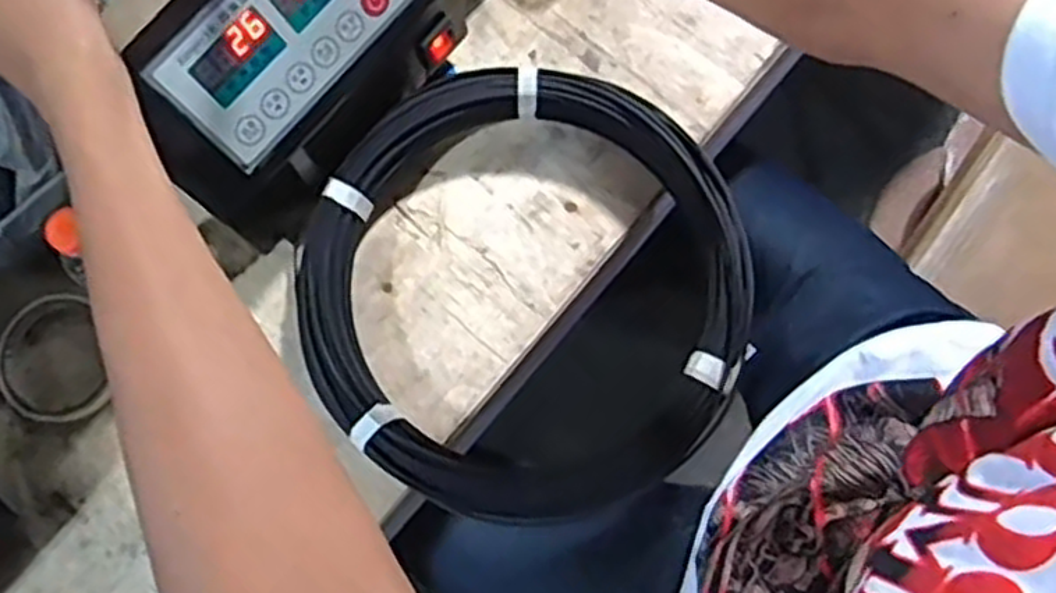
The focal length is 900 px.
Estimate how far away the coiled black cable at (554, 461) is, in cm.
61.3
